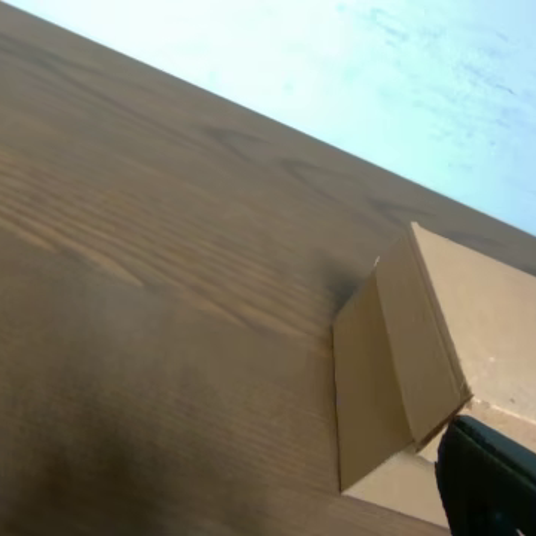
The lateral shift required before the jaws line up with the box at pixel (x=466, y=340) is 117 millimetres right.
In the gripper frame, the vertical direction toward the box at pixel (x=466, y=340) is down.
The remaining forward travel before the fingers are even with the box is 114 millimetres.
